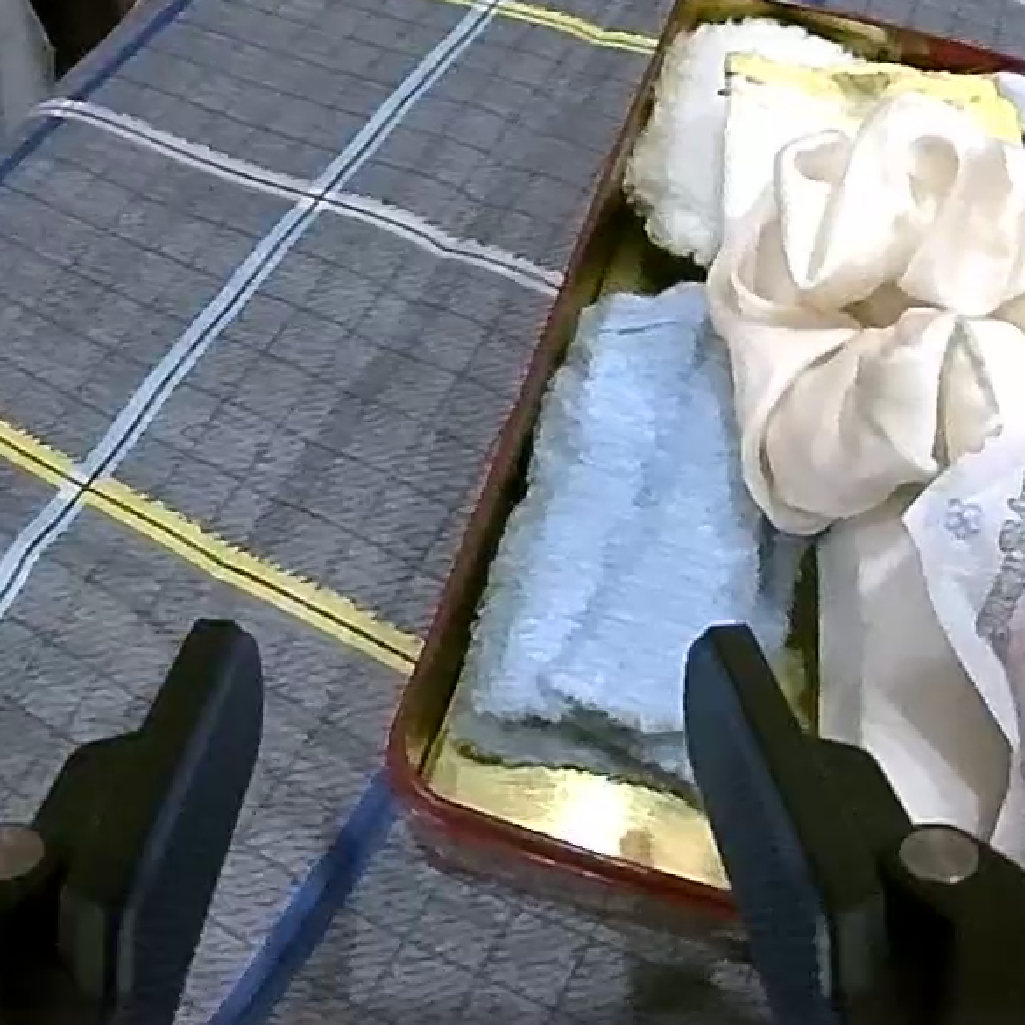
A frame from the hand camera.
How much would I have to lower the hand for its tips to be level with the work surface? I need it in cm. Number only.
9
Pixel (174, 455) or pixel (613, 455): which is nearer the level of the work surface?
pixel (174, 455)
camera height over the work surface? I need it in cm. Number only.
22
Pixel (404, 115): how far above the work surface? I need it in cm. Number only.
0
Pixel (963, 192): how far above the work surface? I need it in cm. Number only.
9
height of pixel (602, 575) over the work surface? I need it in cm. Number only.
3
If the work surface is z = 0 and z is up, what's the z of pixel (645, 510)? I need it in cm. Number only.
3
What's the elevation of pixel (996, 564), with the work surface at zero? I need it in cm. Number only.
7
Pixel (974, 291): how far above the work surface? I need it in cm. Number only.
8
